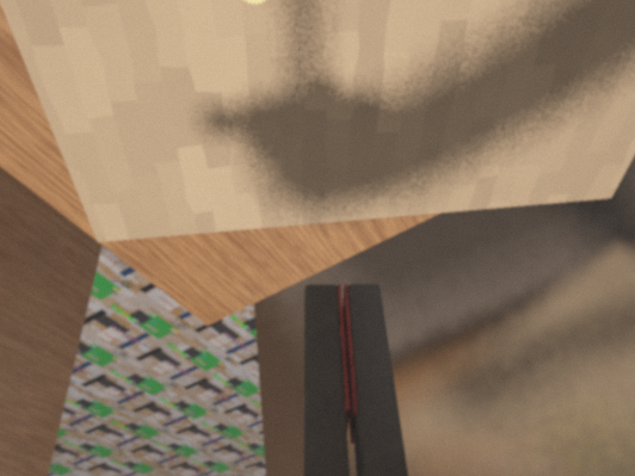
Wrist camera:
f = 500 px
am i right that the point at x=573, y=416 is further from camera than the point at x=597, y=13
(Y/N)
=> Y
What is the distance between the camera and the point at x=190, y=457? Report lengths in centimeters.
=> 199.9 centimeters
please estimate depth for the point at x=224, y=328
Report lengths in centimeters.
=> 146.1 centimeters
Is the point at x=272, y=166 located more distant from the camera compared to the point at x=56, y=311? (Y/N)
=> N
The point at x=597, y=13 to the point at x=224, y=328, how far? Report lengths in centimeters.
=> 128.5 centimeters
